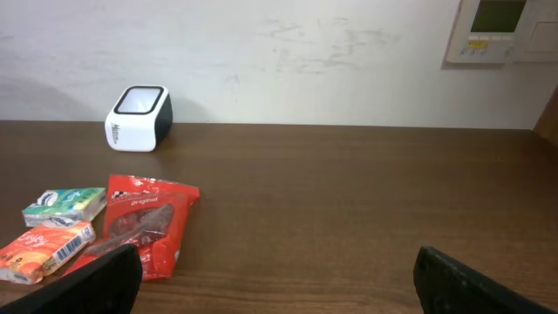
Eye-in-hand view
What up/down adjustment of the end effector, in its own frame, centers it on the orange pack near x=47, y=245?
down by 12.6 cm
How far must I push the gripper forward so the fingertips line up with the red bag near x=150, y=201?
20.7 cm
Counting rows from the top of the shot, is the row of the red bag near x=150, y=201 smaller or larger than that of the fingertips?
smaller
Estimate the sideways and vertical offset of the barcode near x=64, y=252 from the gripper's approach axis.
left by 21.5 cm, down by 13.6 cm
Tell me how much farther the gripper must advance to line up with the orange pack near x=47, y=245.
14.3 cm
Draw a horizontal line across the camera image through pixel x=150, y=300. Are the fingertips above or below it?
above
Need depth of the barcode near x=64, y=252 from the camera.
28.4 cm
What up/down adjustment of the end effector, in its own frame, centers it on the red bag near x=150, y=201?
down by 11.6 cm
